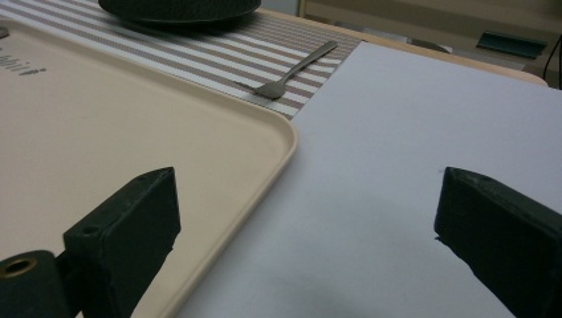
How far back from the lens is the point at column 282, row 305, in mm? Digits only.
130
What's the z-distance of the point at column 145, row 256 from the camera, in mm? Digits only.
74
Okay, the point at column 286, row 207 versus the point at column 339, row 123: which one's closer to the camera?
point at column 286, row 207
